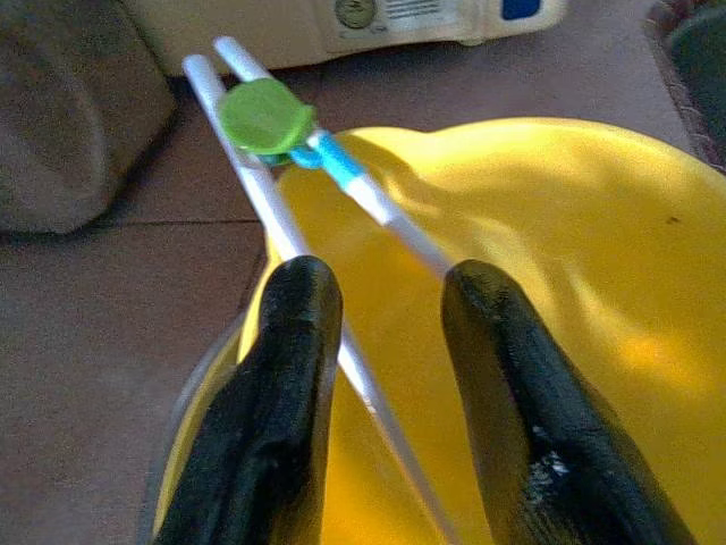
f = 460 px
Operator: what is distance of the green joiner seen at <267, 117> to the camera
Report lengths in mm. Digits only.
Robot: 130
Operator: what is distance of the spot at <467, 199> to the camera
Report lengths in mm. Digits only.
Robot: 150
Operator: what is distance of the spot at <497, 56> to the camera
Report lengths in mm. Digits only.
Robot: 252
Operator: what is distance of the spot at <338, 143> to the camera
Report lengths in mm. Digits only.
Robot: 147
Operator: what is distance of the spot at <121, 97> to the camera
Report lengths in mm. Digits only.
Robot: 215
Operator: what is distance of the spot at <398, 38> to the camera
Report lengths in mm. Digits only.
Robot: 230
